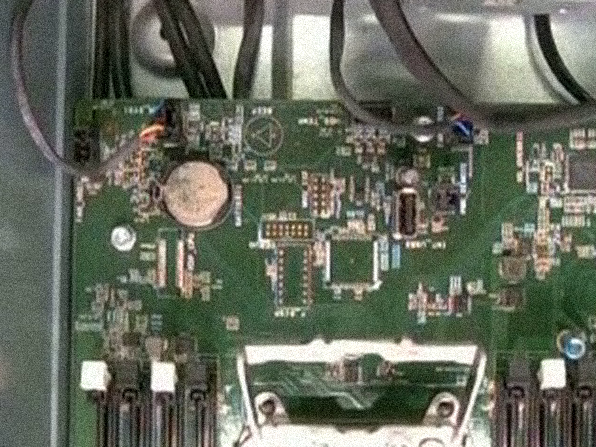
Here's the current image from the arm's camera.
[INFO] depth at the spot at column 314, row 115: 0.236 m
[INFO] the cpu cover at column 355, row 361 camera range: 0.236 m
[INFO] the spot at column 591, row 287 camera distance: 0.232 m
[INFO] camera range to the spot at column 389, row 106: 0.232 m
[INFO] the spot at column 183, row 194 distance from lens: 0.233 m
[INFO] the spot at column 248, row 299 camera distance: 0.238 m
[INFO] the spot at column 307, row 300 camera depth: 0.237 m
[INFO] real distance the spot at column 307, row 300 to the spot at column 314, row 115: 0.058 m
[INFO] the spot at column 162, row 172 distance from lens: 0.236 m
